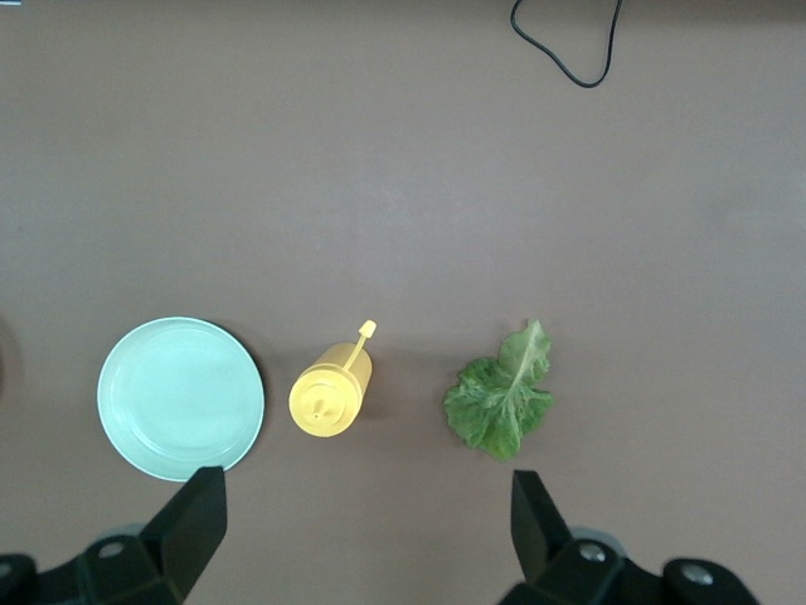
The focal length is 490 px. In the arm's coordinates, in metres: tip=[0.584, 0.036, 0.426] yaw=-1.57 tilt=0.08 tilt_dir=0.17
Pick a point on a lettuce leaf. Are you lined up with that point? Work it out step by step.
Lettuce leaf: at (494, 406)
Spot straight below the gripper: (398, 340)
Gap right in the image: about 0.113 m
Gap up in the image: about -0.079 m
Image right, in the arm's axes = (cos(yaw), sin(yaw)) = (cos(-1.57), sin(-1.57)) = (0.001, -1.000)
Image up, in the arm's axes = (-sin(yaw), cos(yaw)) = (1.000, 0.001)
Move = gap right * image right + gap up * image up = 0.113 * (0.001, -1.000) + (-0.079) * (1.000, 0.001) = (-0.079, -0.113) m
Goal = tip + move = (0.584, 0.036) + (-0.079, -0.113) = (0.505, -0.077) m
Length of the move = sqrt((-0.079)^2 + (-0.113)^2) = 0.138 m
Lined up (within 0.02 m)? 0.138 >= 0.02, so no
